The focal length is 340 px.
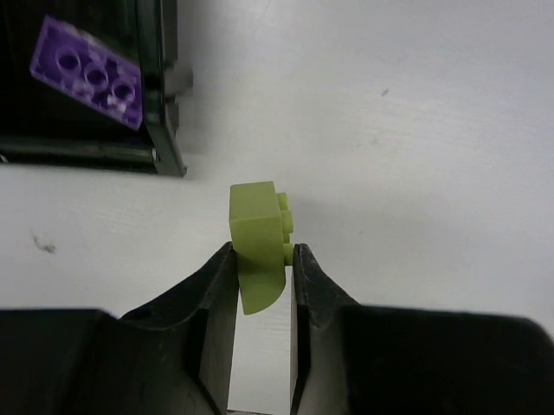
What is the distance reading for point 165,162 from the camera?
0.186m

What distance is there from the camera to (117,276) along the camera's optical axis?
0.259m

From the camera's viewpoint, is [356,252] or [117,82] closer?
[117,82]

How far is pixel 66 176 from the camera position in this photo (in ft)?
0.763

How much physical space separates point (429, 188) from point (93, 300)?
0.273 metres

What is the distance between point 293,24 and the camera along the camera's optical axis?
20.9 cm

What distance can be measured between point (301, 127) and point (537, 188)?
0.188 meters

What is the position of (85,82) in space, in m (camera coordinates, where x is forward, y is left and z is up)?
(0.190, 0.107, 0.074)

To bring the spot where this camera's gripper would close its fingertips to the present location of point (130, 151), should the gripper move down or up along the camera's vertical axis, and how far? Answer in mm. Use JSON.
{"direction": "up", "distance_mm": 51}

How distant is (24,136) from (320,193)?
0.184 meters

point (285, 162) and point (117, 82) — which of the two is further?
point (285, 162)

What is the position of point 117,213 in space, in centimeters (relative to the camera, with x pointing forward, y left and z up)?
(24.3, 11.3, -0.1)

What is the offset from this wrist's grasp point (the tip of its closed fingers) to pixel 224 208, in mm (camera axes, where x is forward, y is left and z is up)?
(96, 30, 20)

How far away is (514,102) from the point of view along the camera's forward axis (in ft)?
0.761

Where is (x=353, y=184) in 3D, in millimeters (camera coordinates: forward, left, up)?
(245, -58, 21)

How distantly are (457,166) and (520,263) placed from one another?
0.107m

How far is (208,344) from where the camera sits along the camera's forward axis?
0.268 ft

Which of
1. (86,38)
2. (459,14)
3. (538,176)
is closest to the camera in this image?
(86,38)

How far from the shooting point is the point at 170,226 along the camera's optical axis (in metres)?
0.248

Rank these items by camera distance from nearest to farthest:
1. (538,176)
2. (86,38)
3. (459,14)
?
(86,38) → (459,14) → (538,176)

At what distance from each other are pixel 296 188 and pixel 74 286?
0.188m

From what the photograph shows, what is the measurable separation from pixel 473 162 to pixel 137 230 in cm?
25.1

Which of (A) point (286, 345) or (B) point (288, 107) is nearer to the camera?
(B) point (288, 107)

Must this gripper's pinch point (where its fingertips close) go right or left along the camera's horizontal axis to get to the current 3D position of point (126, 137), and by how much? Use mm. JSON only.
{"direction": "left", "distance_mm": 79}

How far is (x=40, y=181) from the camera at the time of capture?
0.233 metres

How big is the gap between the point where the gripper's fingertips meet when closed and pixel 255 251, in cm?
1.7

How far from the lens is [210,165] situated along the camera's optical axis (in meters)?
0.235
